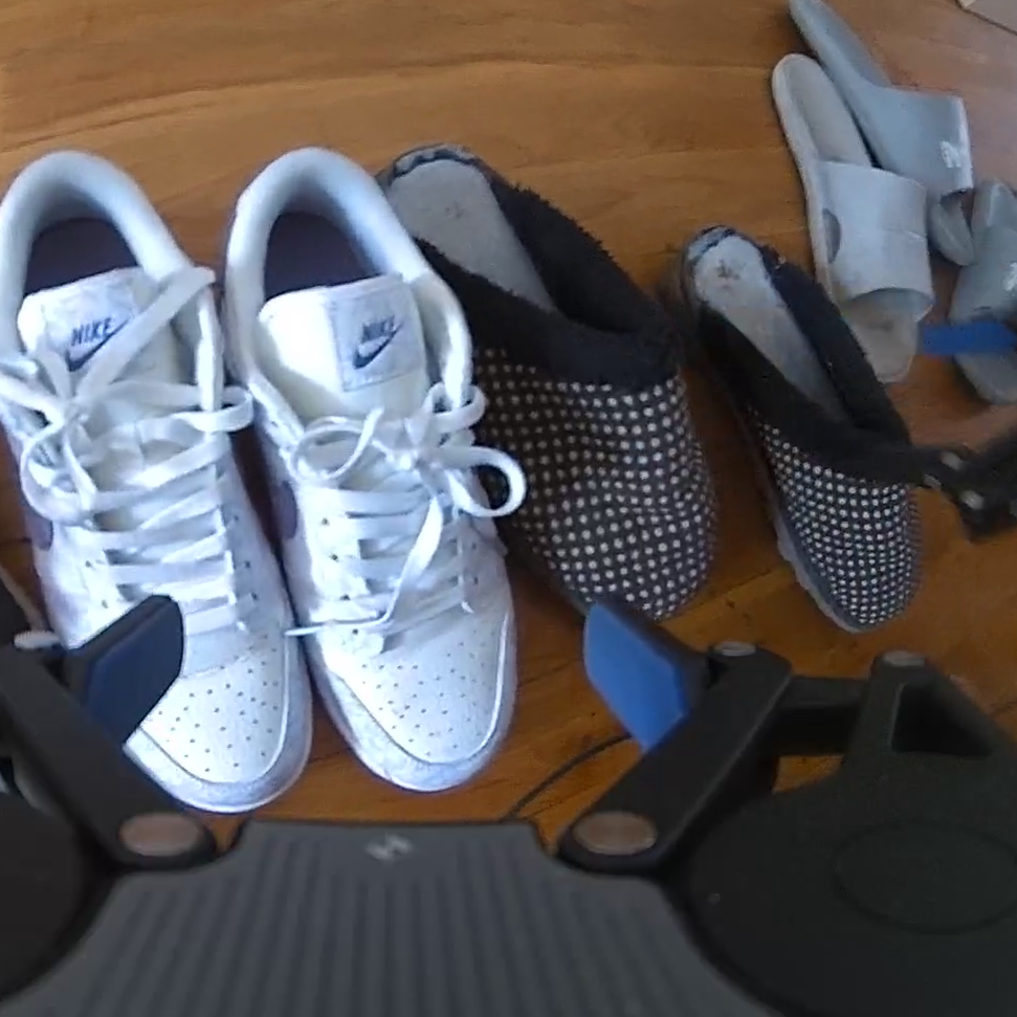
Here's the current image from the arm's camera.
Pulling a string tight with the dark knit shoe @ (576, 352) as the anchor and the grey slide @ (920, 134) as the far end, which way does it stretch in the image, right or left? right
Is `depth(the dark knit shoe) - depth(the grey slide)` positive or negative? negative
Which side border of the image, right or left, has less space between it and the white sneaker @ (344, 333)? left
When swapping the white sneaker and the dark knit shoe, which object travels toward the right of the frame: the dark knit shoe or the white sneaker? the white sneaker
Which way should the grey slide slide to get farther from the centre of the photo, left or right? right
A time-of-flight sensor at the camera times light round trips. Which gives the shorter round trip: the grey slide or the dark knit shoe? the dark knit shoe
